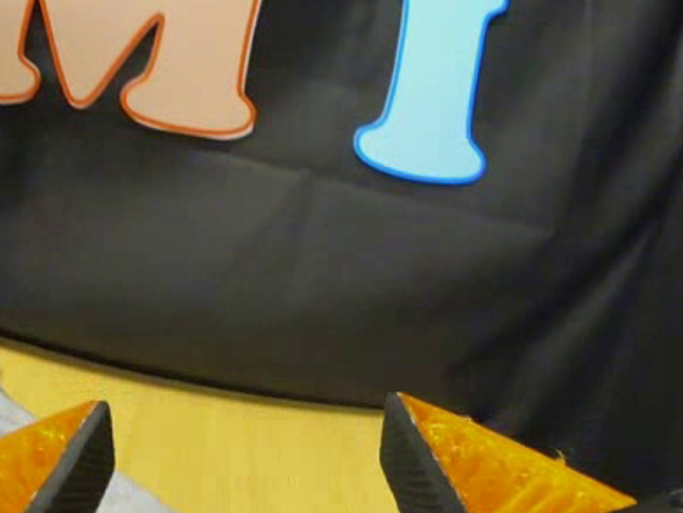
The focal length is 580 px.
Q1. the depth at the spot at pixel (186, 14) in millimetres?
A1. approx. 551 mm

Q2. What's the range from the camera to the table located at (260, 503) in millimetres?
A2. approx. 531 mm

Q3. Could you figure out which of the spot at pixel (620, 317) and the spot at pixel (429, 9) is farther away?
A3. the spot at pixel (620, 317)

Q4. Work out how far the spot at pixel (374, 25) is from the camera's viewpoint. In millimetres, please.
A4. approx. 627 mm

Q5. In this picture, how far from the camera is the spot at pixel (244, 181) in millimetres?
A5. approx. 634 mm

